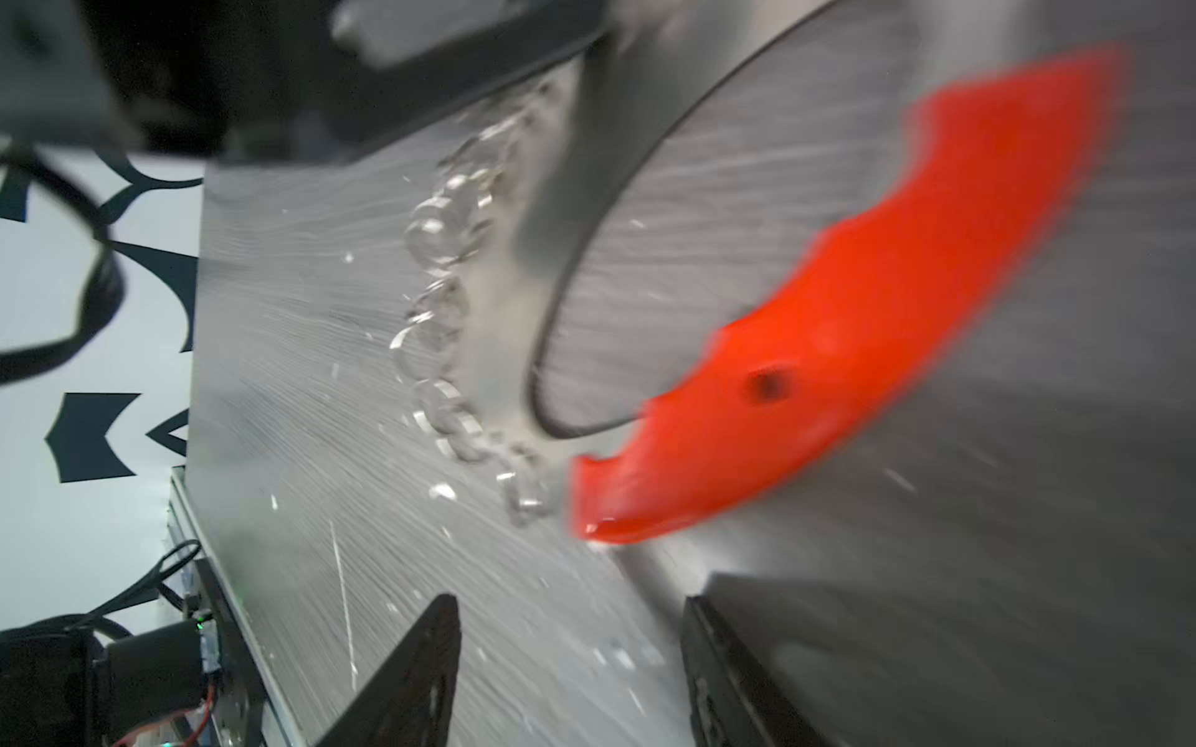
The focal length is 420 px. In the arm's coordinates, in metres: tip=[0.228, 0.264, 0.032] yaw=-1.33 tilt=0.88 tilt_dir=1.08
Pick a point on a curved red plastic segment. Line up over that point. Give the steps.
Curved red plastic segment: pixel (803, 369)
Where the gripper would land: (616, 589)
Gap right in the picture: about 0.047 m
Gap up in the picture: about 0.050 m
Picture right, in the arm's axes = (cos(yaw), sin(yaw)) = (cos(-1.33), sin(-1.33)) = (0.238, -0.971)
Picture up, in the arm's axes = (-sin(yaw), cos(yaw)) = (0.971, 0.238)
Move = gap right * picture right + gap up * picture up = 0.047 * (0.238, -0.971) + 0.050 * (0.971, 0.238) = (0.060, -0.034) m
Target = tip + move = (0.228, 0.264) + (0.060, -0.034) = (0.288, 0.230) m
Length of the move = sqrt(0.060^2 + (-0.034)^2) = 0.069 m
Lined up before moving (within 0.02 m)? 0.069 >= 0.02, so no
